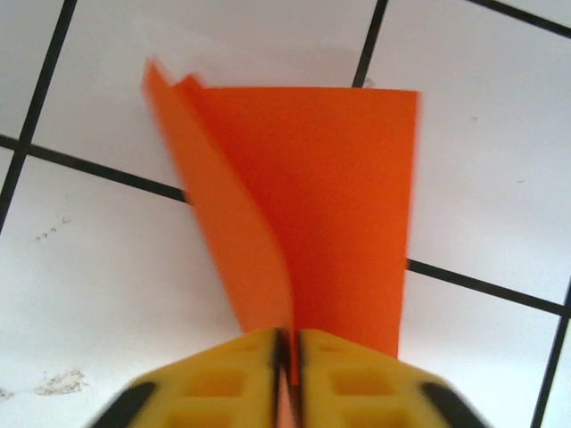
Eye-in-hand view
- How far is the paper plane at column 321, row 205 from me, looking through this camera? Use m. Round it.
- Its depth is about 0.10 meters.
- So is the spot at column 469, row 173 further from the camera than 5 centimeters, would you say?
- Yes
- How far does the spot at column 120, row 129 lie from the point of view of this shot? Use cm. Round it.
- Somewhere near 12 centimeters.
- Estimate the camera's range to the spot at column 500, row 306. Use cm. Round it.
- Its depth is about 13 centimeters.
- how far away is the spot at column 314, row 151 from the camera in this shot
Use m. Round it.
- Approximately 0.10 meters.
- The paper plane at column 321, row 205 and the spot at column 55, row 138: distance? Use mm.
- I get 90 millimeters.
